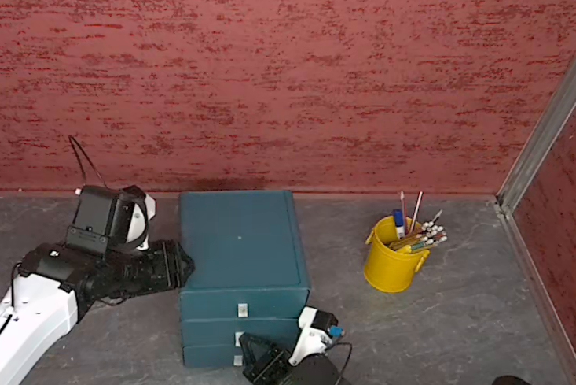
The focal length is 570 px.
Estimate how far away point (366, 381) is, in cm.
96.2
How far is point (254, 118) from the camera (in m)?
1.117
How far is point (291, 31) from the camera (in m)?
0.970
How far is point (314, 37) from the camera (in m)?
0.979
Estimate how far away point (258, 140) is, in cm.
115.8
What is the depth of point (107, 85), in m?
1.056
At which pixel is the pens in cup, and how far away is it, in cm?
(418, 235), 95.6 cm
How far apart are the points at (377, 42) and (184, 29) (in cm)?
33.7
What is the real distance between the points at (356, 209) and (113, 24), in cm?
62.0
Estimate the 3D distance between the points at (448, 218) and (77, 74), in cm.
80.4
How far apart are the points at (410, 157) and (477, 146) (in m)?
0.135
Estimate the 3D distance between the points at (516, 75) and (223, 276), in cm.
68.5
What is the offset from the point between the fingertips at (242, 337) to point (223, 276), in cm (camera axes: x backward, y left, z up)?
6.1, 3.0, 9.7
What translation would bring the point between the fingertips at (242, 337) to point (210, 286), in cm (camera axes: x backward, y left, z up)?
7.1, 4.9, 8.3
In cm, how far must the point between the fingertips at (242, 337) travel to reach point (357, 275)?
33.3
